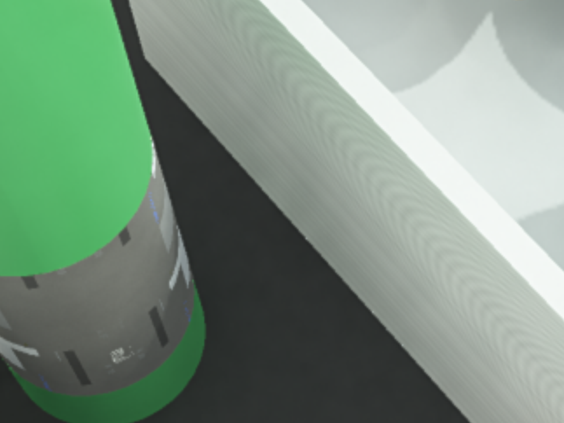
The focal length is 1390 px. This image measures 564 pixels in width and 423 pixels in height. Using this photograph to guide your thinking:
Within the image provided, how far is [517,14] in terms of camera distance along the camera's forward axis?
27.64 inches

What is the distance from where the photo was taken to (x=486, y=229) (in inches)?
18.10

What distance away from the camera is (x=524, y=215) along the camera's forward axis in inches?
25.53

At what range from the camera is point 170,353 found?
1.923ft
